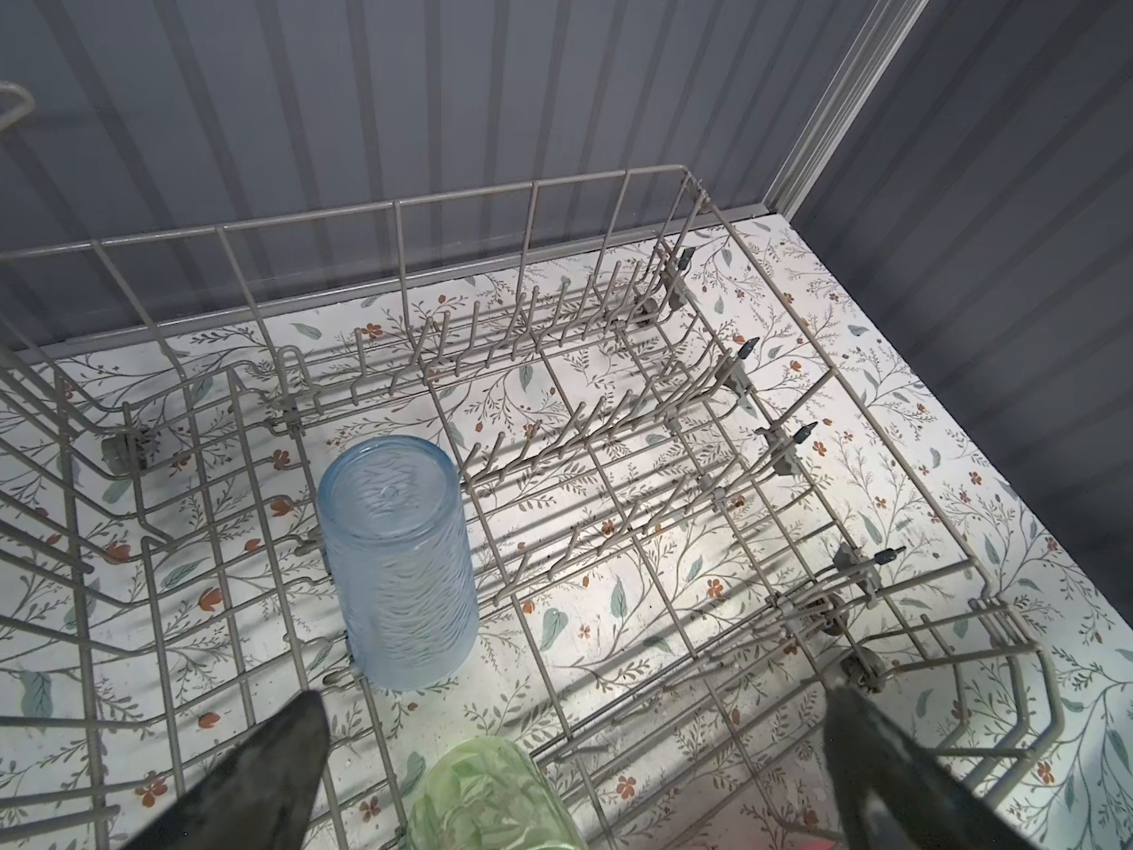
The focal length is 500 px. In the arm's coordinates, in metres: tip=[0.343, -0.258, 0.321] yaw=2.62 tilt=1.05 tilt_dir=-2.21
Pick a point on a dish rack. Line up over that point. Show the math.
Dish rack: pixel (633, 527)
Where the gripper would land: (494, 761)
Offset right in the image ≈ 0.117 m
Offset up in the image ≈ 0.171 m
Image right, in the arm's axes = (cos(yaw), sin(yaw)) = (cos(2.62), sin(2.62)) = (-0.867, 0.498)
Image up, in the arm's axes = (-sin(yaw), cos(yaw)) = (-0.498, -0.867)
Move = offset right · image right + offset up · image up = 0.117 · (-0.867, 0.498) + 0.171 · (-0.498, -0.867) = (-0.187, -0.090) m
New position = tip + move = (0.343, -0.258) + (-0.187, -0.090) = (0.156, -0.348) m
Length of the move = √((-0.187)² + (-0.090)²) = 0.208 m
Lined up before moving (within 0.02 m)? 0.208 ≥ 0.02, so no
